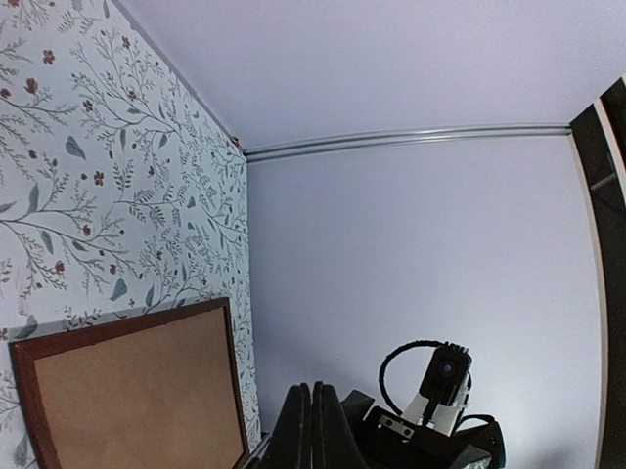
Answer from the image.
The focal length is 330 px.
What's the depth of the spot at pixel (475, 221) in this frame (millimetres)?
760 millimetres from the camera.
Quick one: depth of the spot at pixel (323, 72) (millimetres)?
Somewhere near 569 millimetres.
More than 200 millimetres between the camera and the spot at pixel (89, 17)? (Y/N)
Y
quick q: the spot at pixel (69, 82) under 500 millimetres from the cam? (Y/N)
Y
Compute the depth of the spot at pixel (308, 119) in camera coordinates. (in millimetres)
The spot at pixel (308, 119) sits about 739 millimetres away.
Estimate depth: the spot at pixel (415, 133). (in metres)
Close to 0.81 metres.
